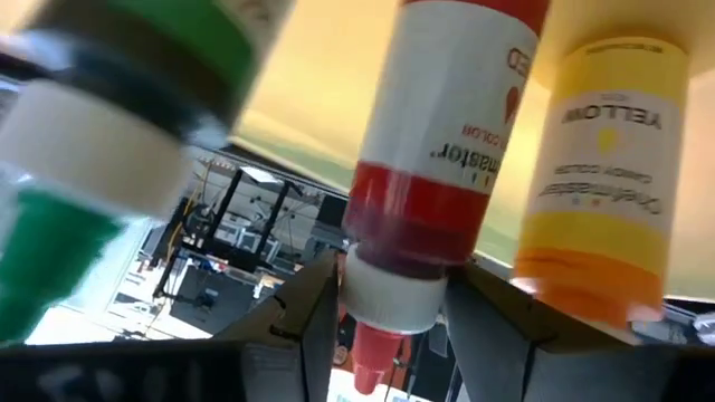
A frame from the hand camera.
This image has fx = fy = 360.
[request] With a barrier placed midway between the white cap at (393, 302) and the orange bottle at (592, 256), which side of it in the image, right or left, would the arm reach to grab the orange bottle at (592, 256)?
[reply] Right
[request] Picture this frame reflected across its vertical center line. On which side of the orange bottle at (592, 256), left or right, does the red squeeze bottle at (463, 46) land?
[reply] Right
[request] If a scanner read this picture from top to bottom, which of the red squeeze bottle at (463, 46) or the orange bottle at (592, 256) would get scanned first?
[reply] The red squeeze bottle
[request] Which of the red squeeze bottle at (463, 46) or the white cap at (393, 302) leaves more empty space between itself and the top of the image?
[reply] The white cap
